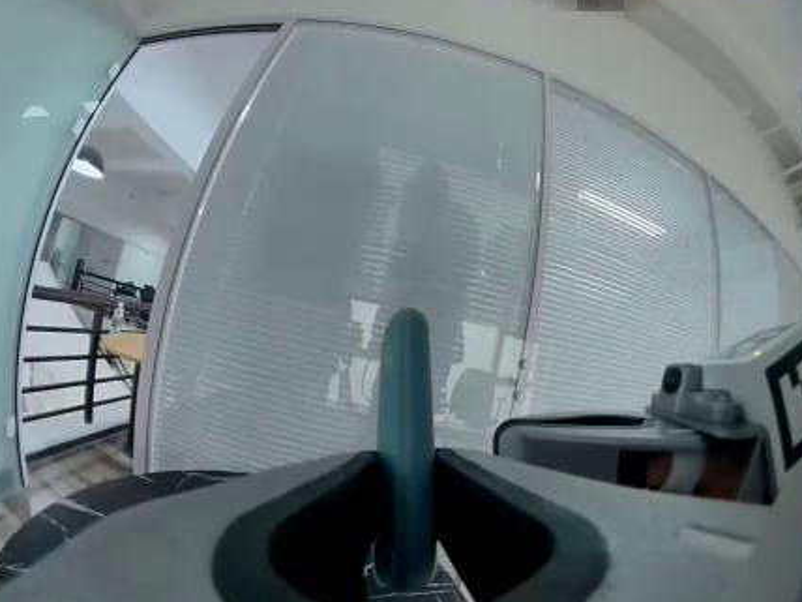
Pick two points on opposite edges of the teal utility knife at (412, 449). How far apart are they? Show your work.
Actual size ≈ 2.3 cm
Endpoints: (377, 449), (433, 449)
Size in pixels = 433 - 377 = 56 px
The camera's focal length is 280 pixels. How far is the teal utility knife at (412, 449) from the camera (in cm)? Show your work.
Distance = focal length × actual size / size in pixels = 280 × 2.3 / 56 = 11.5 cm
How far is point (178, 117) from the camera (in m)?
1.280
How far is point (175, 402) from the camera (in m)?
0.709
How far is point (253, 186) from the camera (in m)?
0.787
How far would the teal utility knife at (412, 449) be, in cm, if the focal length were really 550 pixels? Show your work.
Distance = focal length × actual size / size in pixels = 550 × 2.3 / 56 = 22.6 cm
